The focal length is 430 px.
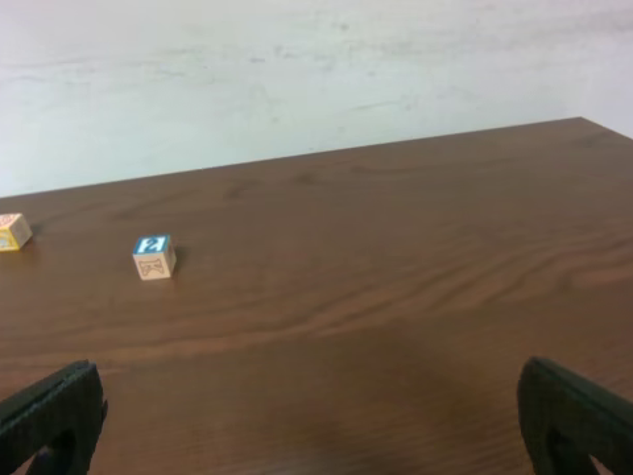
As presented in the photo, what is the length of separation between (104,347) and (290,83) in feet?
1.324

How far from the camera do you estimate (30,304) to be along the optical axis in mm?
380

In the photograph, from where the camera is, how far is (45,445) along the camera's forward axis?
0.079m

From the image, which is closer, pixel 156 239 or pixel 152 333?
pixel 152 333

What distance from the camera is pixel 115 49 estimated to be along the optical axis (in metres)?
0.521

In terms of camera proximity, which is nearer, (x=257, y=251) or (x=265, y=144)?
(x=257, y=251)

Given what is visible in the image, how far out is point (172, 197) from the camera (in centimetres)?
53.6

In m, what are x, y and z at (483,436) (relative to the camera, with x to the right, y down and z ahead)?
(0.100, 0.119, 0.258)

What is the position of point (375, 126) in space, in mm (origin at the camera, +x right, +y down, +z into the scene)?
(85, -162, 624)

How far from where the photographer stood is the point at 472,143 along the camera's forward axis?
2.034 ft

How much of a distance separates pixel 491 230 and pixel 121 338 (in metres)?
0.357

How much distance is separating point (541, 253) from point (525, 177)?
0.530 feet

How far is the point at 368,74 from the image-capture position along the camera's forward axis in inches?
22.99

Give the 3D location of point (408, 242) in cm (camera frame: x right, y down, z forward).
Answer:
(9.0, 0.4, 42.6)

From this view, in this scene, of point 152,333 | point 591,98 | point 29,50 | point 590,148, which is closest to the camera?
point 152,333

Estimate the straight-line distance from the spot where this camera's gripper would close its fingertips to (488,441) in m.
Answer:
0.210

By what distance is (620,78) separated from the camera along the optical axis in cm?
64.2

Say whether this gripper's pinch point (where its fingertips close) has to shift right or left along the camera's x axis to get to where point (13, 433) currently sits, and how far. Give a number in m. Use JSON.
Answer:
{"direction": "left", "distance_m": 0.047}

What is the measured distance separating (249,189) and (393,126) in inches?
9.36

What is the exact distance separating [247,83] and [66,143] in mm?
261

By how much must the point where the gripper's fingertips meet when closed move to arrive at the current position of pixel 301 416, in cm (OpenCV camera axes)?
(-0.7, 8.0, 18.0)

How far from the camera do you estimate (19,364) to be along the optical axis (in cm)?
32.1

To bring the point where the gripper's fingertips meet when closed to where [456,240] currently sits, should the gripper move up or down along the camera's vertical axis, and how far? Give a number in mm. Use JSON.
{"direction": "up", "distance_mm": 31}

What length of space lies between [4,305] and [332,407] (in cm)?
31.7

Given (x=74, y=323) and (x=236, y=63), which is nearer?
(x=74, y=323)

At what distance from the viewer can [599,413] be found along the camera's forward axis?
0.070m

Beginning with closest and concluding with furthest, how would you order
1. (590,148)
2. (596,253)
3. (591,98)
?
(596,253)
(590,148)
(591,98)
